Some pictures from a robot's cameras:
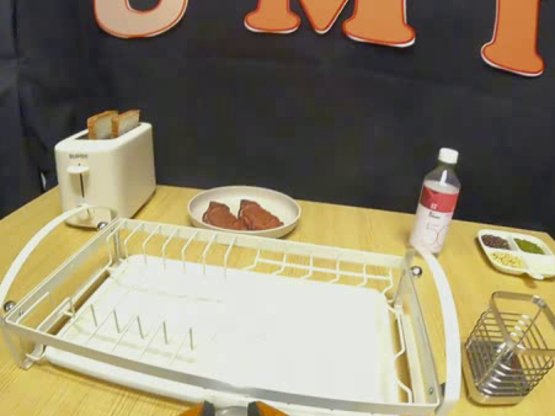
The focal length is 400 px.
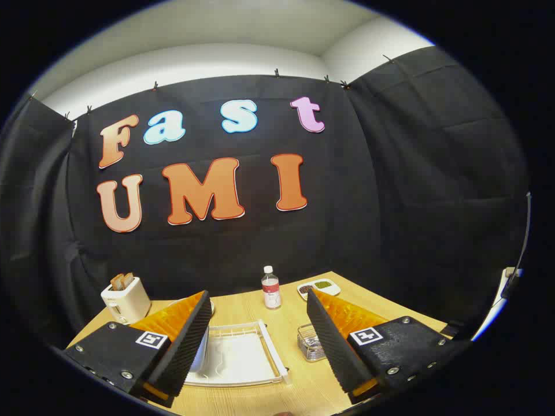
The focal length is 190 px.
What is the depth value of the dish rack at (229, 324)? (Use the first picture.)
40.1 centimeters

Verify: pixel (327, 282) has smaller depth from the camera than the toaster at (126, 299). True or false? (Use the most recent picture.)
False

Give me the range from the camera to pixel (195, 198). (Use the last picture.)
74.4 centimeters

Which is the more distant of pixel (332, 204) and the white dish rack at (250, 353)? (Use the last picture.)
Pixel (332, 204)

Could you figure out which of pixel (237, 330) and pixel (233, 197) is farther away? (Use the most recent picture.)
Pixel (233, 197)

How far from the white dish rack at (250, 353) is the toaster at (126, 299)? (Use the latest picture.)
42.0 centimeters

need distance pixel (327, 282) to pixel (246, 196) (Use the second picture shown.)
53.2 centimeters

